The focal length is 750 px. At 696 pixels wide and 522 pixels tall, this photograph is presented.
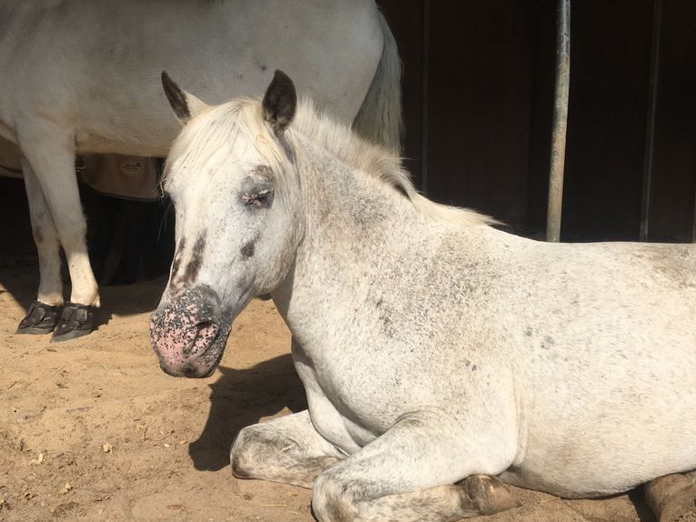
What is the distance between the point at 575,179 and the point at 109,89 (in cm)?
561

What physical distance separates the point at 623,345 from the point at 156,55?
11.3 feet

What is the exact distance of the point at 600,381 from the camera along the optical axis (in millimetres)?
2579

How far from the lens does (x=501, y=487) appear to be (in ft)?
8.40

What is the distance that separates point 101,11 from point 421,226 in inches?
122

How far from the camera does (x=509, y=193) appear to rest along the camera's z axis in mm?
9095

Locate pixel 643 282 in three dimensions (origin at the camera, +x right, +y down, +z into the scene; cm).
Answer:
(108, 8, 274)

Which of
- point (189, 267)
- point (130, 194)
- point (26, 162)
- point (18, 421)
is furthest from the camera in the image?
point (130, 194)

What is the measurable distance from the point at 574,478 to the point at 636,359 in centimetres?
48

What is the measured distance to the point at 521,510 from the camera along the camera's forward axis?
267 centimetres

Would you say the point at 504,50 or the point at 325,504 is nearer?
the point at 325,504

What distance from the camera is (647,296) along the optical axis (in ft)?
8.85

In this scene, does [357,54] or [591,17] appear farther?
[591,17]

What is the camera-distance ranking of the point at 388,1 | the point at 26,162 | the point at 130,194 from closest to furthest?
the point at 26,162
the point at 130,194
the point at 388,1

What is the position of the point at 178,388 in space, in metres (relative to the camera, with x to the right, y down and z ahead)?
(-0.89, 0.67, 3.90)

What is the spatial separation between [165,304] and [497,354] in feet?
3.81

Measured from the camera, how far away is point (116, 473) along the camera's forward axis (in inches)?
120

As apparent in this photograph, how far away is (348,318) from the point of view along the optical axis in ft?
9.06

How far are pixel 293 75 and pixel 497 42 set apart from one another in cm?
465

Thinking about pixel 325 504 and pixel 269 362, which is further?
pixel 269 362

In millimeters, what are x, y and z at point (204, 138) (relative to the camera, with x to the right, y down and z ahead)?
(-472, -401, 2462)

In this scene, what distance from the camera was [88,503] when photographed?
2.82 metres

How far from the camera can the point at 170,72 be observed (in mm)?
4732
